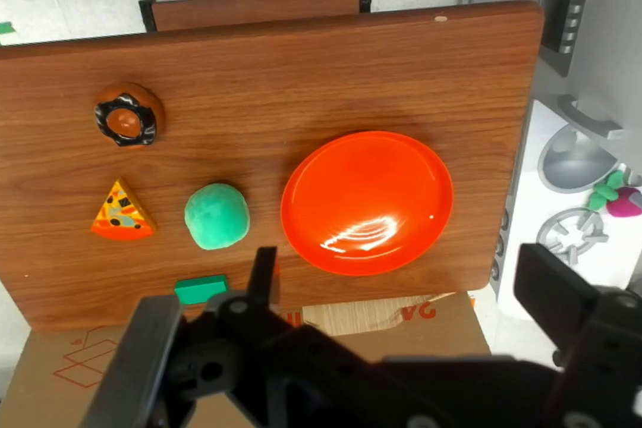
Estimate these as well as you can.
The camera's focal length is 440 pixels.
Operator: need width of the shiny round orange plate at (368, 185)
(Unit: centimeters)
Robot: 18.4 centimeters
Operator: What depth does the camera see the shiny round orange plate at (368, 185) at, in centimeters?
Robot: 46.3 centimeters
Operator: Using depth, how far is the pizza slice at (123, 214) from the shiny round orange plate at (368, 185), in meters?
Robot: 0.256 meters
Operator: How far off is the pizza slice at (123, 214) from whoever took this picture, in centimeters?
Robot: 44.7 centimeters
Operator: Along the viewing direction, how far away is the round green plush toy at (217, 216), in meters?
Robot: 0.410 meters
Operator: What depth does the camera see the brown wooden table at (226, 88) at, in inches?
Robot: 15.6 inches
